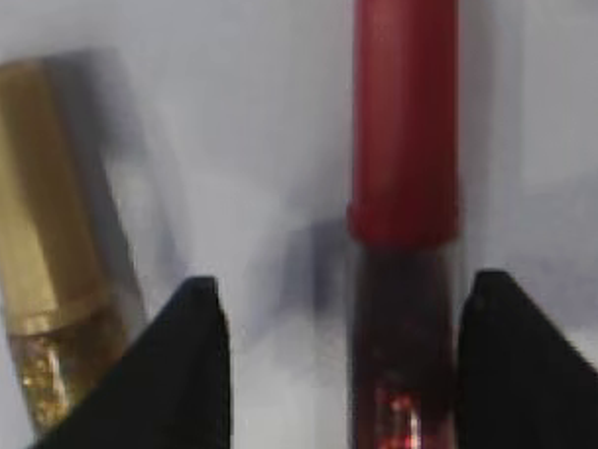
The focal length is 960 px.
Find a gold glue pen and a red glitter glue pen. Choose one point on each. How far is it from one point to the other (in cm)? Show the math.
Gold glue pen: at (44, 235), depth ≈ 11.8 cm
Red glitter glue pen: at (402, 256), depth ≈ 11.2 cm
Gap in the image plane ≈ 4.3 cm
Depth gap = 11.8 - 11.2 = 0.6 cm
Distance = √(gap in the image plane² + depth gap²) = √(4.3² + 0.6²) = 4.3 cm
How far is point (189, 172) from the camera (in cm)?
12.6
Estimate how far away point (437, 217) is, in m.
0.112
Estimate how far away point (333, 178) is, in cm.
12.5
